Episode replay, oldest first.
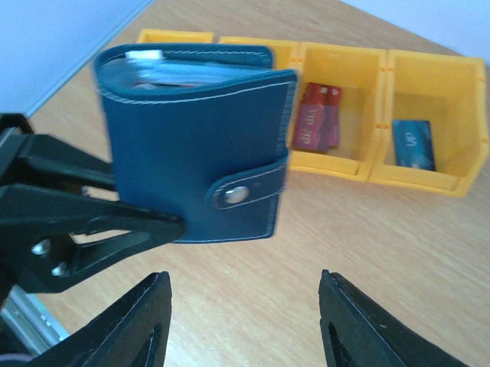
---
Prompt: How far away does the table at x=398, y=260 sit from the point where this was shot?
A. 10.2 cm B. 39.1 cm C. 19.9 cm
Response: B

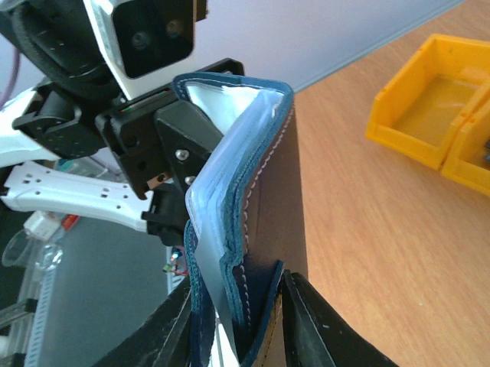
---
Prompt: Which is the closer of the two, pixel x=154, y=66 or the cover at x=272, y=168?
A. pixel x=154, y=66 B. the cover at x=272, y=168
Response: B

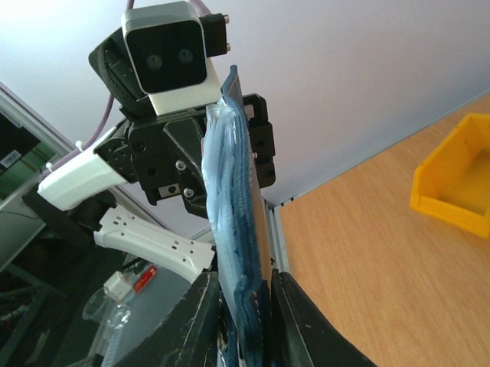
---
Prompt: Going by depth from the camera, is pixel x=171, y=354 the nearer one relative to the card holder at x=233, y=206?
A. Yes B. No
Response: A

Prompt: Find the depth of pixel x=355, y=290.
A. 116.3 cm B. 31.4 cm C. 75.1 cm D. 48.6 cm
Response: D

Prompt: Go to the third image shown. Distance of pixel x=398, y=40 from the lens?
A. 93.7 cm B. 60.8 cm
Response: B

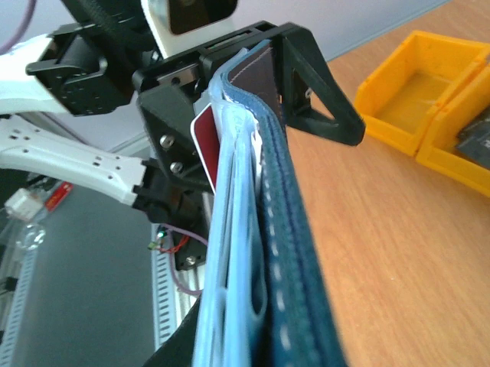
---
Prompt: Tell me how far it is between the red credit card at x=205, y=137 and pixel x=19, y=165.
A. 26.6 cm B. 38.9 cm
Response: B

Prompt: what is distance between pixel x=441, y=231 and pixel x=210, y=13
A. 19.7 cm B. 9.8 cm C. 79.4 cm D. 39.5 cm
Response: D

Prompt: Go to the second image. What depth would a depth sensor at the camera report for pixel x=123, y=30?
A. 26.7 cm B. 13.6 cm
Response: B

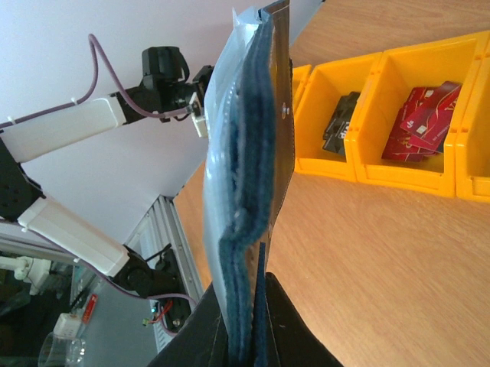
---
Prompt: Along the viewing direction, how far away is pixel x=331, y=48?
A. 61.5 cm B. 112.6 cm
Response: A

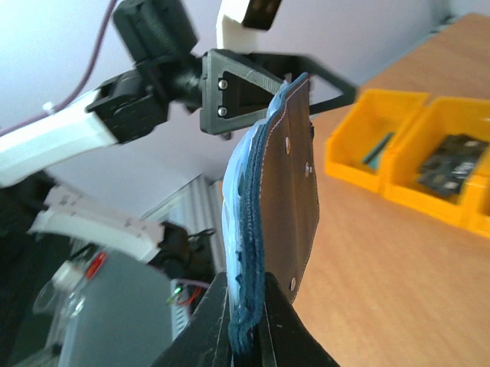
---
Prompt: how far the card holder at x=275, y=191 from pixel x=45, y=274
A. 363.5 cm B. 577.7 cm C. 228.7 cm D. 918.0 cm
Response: A

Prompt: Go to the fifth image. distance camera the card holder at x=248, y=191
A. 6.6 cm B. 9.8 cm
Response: A

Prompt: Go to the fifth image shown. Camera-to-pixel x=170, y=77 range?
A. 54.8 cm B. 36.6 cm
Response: A

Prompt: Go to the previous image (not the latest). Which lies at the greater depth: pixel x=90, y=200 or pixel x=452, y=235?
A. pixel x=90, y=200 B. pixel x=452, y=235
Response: A

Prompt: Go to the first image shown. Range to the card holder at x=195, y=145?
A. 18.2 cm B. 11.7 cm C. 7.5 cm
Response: B

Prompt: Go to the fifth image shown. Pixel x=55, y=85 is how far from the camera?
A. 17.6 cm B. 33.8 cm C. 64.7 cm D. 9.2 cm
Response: C

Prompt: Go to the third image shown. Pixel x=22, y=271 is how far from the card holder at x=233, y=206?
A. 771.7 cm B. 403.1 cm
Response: B

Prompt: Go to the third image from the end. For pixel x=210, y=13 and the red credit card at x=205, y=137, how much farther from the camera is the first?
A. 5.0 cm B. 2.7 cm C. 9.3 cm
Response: A

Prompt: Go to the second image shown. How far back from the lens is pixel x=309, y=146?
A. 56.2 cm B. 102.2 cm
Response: A

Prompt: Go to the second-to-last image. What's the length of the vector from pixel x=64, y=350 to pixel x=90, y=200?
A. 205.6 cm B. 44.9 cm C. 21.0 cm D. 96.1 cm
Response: B

